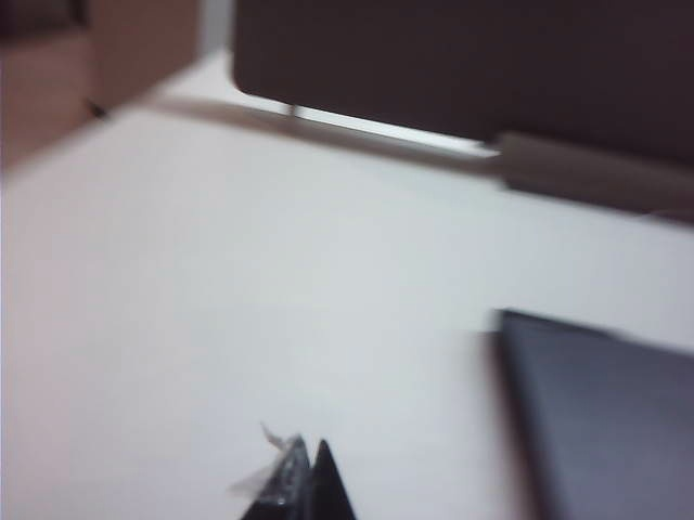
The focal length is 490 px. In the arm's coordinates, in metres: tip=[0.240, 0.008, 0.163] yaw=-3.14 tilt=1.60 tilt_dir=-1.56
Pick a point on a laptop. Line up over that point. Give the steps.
Laptop: pixel (607, 412)
Spot straight below the gripper: below the image
Error right in the image ≈ 0.196 m
Error up in the image ≈ 0.168 m
Image right, in the arm's axes = (cos(yaw), sin(yaw)) = (cos(-3.14), sin(-3.14)) = (-1.000, -0.002)
Image up, in the arm's axes = (-sin(yaw), cos(yaw)) = (0.002, -1.000)
Move = error right · image right + error up · image up = 0.196 · (-1.000, -0.002) + 0.168 · (0.002, -1.000) = (-0.196, -0.168) m
Goal = tip + move = (0.240, 0.008) + (-0.196, -0.168) = (0.044, -0.160) m
Distance to move = √((-0.196)² + (-0.168)²) = 0.258 m
Lined up to begin with (within 0.02 m)? 0.258 ≥ 0.02, so no
